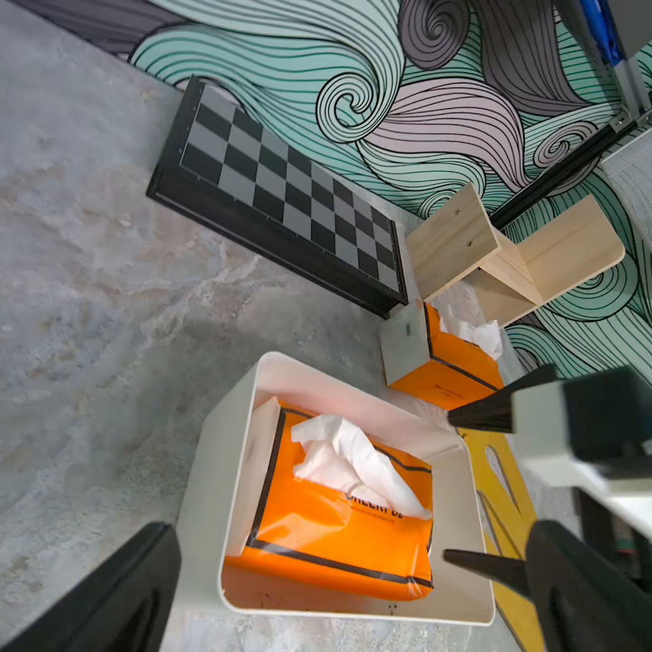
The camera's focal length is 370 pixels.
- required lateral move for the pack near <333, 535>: Left.
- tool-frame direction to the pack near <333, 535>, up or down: Down.
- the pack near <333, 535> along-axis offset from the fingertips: 3.6 inches.
